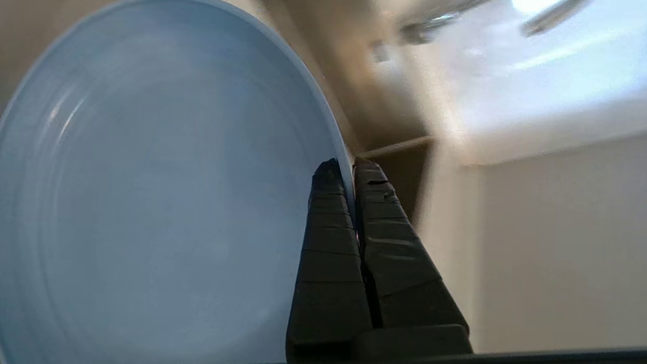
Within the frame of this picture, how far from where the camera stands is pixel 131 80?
19.5 cm

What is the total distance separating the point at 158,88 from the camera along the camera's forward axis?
0.19 m

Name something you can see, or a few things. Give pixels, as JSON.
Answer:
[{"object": "light-blue plate", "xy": [157, 201]}]

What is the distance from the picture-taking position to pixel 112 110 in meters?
0.20

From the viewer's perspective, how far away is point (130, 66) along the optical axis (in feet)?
0.63
